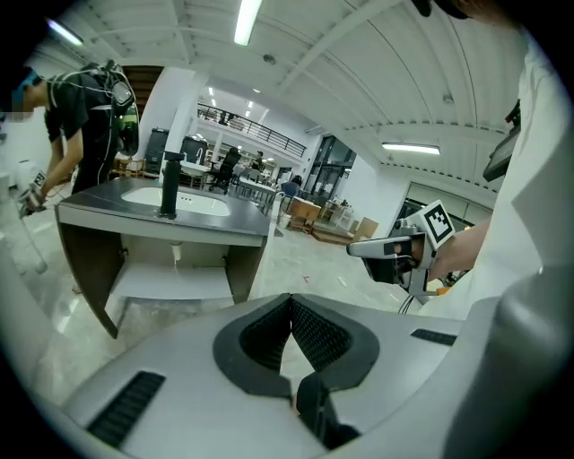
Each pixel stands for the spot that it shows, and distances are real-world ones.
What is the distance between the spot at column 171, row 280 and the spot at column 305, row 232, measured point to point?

2.91 m

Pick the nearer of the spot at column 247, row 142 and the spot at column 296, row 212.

The spot at column 296, row 212

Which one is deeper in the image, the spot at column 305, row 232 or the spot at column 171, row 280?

The spot at column 305, row 232

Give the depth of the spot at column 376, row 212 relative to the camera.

3.67 m

